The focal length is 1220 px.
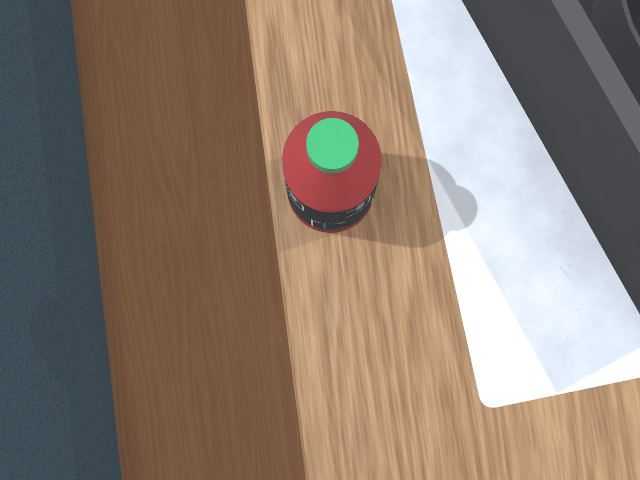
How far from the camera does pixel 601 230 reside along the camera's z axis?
825mm

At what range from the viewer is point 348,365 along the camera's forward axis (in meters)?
0.835

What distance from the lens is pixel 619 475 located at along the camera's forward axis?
2.704 feet

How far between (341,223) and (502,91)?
156 millimetres

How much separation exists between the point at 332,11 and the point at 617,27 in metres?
0.201

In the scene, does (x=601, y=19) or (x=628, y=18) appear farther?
(x=601, y=19)

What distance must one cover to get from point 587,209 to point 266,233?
2.627ft

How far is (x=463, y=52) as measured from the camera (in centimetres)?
86.4

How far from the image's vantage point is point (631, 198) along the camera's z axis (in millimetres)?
733

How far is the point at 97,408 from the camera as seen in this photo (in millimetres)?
1447

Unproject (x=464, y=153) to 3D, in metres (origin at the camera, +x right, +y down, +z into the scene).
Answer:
(0.101, -0.060, 0.854)

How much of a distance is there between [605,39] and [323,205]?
237 mm

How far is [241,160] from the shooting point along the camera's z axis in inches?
63.19

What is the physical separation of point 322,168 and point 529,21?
163 millimetres

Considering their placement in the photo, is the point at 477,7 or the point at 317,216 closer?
the point at 317,216

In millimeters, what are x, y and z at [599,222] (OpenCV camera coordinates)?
(188, -12, 820)

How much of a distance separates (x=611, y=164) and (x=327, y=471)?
10.97 inches

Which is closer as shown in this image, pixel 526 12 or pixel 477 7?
pixel 526 12

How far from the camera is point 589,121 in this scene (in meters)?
0.735

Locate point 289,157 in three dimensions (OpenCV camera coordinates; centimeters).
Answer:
(-1.8, -5.0, 73.9)

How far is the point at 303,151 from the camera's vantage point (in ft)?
2.376
